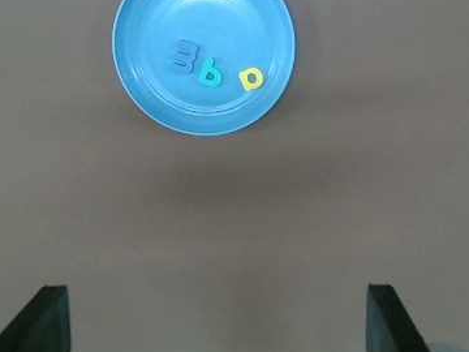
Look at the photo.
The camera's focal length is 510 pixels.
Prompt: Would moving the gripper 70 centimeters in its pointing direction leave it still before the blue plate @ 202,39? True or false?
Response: False.

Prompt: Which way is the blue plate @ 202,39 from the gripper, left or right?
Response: left

